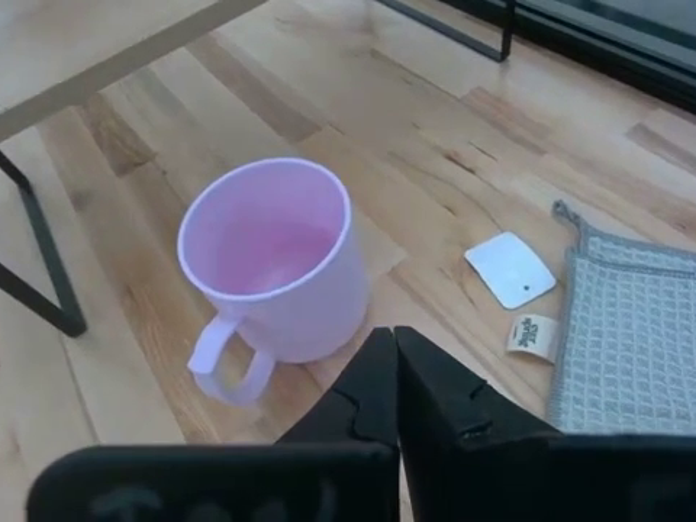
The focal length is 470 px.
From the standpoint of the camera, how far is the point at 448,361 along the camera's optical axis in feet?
0.277

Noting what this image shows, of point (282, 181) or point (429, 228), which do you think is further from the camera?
point (429, 228)

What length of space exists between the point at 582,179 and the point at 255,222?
8.73 inches

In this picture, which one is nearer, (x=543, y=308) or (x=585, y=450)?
(x=585, y=450)

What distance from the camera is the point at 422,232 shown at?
0.319 m

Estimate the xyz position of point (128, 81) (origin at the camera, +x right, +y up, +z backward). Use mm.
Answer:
(-235, 191, -497)

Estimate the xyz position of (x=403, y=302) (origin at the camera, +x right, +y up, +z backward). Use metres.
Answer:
(0.034, -0.026, -0.292)

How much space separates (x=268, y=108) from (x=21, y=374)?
28.7 centimetres

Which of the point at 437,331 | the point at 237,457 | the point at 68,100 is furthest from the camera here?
the point at 437,331

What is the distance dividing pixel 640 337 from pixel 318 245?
0.183 m

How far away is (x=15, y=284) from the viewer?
10.52 inches

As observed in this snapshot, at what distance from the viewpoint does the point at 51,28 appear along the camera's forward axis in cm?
25.8

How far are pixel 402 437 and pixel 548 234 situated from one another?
24.9 centimetres

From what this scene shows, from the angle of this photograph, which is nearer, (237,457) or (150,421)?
(237,457)

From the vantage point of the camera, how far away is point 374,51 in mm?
452

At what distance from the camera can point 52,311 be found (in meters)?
0.294

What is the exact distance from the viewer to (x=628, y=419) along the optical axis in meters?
0.222

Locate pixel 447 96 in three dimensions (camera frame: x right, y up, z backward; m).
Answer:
(0.083, 0.138, -0.396)

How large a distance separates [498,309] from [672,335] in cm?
8.8

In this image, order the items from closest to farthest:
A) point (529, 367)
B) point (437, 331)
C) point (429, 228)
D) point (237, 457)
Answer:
1. point (237, 457)
2. point (529, 367)
3. point (437, 331)
4. point (429, 228)

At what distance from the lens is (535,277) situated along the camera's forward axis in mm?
284

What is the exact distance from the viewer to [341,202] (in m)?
0.232

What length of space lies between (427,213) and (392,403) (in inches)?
10.55
